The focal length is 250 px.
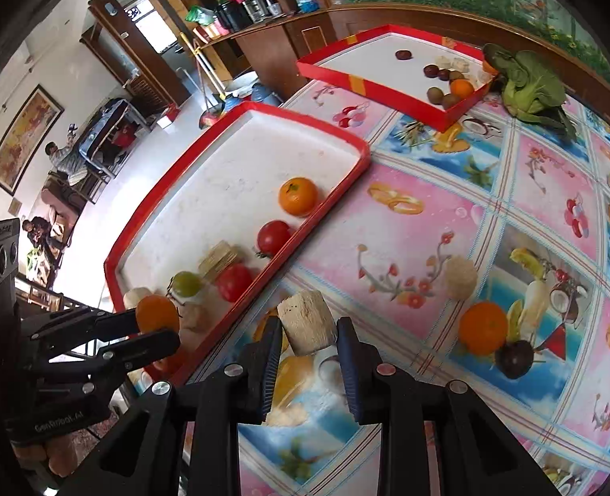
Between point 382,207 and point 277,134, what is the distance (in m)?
0.160

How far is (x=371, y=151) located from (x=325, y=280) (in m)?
0.143

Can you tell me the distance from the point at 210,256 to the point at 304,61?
0.344 m

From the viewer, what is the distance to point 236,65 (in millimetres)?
1544

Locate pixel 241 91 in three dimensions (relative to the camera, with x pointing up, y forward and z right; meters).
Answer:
(1.098, 1.417, -0.441)

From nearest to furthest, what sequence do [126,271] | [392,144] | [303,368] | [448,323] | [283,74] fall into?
[448,323], [303,368], [392,144], [126,271], [283,74]

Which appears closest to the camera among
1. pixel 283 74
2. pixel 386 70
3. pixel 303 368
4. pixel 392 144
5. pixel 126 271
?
pixel 303 368

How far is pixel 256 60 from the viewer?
1208 millimetres

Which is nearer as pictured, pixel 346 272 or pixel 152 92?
pixel 346 272

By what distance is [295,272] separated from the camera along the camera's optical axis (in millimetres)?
205

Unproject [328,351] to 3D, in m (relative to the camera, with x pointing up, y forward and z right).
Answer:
(-0.076, 0.168, 0.018)

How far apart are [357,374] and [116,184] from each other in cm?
345.6

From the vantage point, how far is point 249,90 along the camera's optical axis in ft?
4.648

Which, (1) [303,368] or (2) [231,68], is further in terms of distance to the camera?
(2) [231,68]

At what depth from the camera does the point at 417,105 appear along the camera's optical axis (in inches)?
8.47

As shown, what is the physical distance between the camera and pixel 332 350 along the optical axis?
16.8cm

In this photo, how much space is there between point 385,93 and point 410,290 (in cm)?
22.6

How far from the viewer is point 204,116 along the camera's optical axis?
75.90 inches

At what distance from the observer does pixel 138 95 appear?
268.0 cm

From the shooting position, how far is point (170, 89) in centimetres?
249.5

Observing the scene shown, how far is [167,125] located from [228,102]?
1.827 meters

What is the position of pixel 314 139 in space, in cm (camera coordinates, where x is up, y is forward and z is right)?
(11.9, 25.0, 1.1)

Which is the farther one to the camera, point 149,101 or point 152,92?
point 149,101
